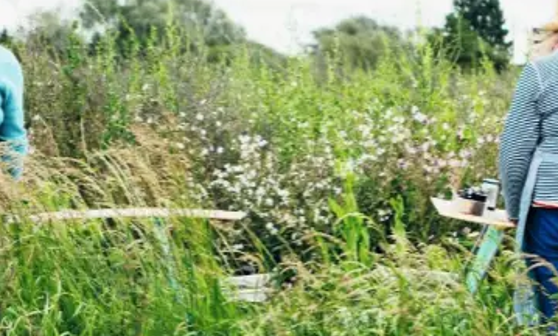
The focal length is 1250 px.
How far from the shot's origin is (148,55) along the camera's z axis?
30.1ft

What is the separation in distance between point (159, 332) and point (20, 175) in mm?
1163

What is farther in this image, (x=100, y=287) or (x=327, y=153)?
(x=327, y=153)

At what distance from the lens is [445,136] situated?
24.4 ft

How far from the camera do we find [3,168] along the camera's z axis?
5.12 meters

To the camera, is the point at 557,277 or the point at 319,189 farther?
the point at 319,189

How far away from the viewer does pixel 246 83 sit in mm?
9585

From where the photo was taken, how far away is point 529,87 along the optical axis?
4956 mm

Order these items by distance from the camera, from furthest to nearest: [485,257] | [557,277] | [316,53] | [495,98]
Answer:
[316,53]
[495,98]
[485,257]
[557,277]

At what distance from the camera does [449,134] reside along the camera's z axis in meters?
7.46

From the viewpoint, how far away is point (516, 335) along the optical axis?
4.51 metres

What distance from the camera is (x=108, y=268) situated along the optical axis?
191 inches

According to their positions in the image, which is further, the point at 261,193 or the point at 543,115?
the point at 261,193

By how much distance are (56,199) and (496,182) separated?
1.91 metres

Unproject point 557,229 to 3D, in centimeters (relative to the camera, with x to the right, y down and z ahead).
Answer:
(110, 24, 491)

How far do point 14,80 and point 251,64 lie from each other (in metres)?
6.45

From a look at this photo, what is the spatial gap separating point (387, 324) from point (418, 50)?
4.79m

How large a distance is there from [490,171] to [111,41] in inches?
129

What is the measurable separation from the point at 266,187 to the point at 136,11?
177 feet

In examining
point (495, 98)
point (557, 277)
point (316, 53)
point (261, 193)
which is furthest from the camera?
point (316, 53)

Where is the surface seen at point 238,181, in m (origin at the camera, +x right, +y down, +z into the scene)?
(-0.23, 0.08, 7.13)

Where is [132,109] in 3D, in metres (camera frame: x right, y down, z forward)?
(-0.94, -0.37, 8.03)

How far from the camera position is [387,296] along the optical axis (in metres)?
4.63
